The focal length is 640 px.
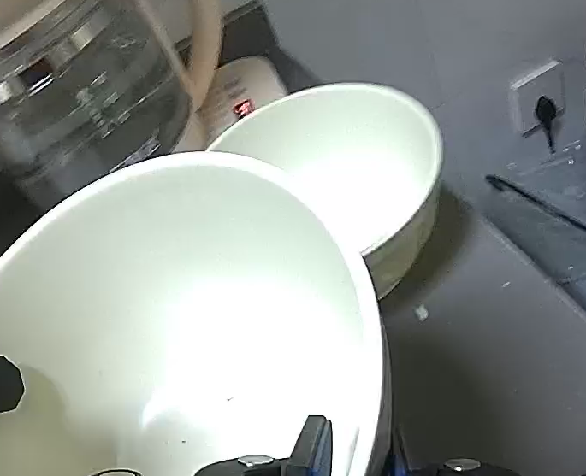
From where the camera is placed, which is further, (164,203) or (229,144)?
(229,144)

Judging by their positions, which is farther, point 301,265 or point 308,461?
point 301,265

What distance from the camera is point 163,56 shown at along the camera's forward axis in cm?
43.3

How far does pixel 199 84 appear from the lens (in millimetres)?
502

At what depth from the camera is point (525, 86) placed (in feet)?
2.628

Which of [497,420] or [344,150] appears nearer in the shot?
[497,420]

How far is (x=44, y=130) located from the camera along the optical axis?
0.390m

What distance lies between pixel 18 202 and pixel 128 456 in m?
0.454

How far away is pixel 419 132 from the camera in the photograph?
1.130 feet

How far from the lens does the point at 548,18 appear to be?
2.495 ft

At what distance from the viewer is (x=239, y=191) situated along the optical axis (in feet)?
0.556

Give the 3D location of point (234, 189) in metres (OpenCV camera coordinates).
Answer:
(-0.016, -0.013, 0.170)

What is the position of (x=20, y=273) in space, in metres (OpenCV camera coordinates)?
(-0.086, 0.010, 0.186)

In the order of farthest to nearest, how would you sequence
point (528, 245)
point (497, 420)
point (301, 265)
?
point (528, 245)
point (497, 420)
point (301, 265)

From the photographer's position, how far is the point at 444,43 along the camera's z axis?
2.346ft

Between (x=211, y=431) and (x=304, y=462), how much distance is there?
3.85 inches

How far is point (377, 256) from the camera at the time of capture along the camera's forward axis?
11.81 inches

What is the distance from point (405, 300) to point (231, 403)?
0.614ft

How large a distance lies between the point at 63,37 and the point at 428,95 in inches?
19.67

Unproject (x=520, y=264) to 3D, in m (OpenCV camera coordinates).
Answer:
(0.130, 0.014, 0.348)

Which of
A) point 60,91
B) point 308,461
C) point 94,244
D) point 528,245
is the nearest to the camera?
point 308,461

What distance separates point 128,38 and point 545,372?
1.068 feet
